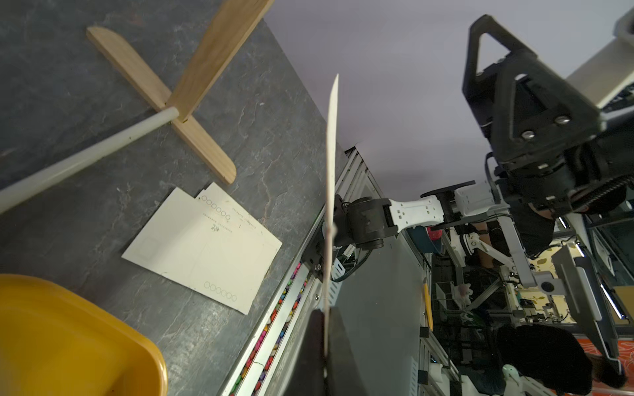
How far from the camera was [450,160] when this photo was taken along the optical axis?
0.624m

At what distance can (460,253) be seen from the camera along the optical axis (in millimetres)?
1182

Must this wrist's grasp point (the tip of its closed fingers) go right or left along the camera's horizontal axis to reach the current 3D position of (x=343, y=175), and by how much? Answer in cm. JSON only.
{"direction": "right", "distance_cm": 6.5}

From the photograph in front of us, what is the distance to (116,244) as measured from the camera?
0.744 ft

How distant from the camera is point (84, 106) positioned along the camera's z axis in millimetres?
238

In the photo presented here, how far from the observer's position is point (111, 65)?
26.7cm

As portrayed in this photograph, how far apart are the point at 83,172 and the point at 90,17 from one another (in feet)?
0.610

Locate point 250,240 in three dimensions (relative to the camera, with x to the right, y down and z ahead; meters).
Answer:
(-0.105, 0.064, 0.338)

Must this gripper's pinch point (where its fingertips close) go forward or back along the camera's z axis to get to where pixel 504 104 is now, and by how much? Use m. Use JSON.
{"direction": "forward", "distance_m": 0.064}

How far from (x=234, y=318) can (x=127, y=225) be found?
0.536ft

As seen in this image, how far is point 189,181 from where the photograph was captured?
11.75 inches

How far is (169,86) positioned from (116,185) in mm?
152

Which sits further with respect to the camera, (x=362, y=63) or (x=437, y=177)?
(x=437, y=177)

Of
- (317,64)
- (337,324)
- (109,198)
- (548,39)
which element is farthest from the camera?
(317,64)

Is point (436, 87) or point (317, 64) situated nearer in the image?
point (436, 87)

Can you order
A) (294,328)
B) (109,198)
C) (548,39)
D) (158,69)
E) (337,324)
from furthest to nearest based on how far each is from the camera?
1. (548,39)
2. (294,328)
3. (158,69)
4. (109,198)
5. (337,324)

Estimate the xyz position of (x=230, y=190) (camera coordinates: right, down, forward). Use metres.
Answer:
(-0.136, -0.007, 0.341)

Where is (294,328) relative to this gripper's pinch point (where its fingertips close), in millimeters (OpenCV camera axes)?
(-41, 151, 265)

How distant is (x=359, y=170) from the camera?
686 millimetres

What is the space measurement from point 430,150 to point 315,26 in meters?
0.426

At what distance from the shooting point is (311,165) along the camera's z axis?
0.509 meters

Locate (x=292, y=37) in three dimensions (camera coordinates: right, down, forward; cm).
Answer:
(-6.8, -37.5, 56.3)

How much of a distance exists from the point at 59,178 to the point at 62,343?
0.425 ft

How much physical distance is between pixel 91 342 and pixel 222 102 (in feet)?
1.057

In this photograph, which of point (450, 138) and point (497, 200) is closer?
point (497, 200)

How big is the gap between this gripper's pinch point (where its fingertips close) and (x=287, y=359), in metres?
0.029

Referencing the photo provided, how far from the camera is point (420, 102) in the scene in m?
0.566
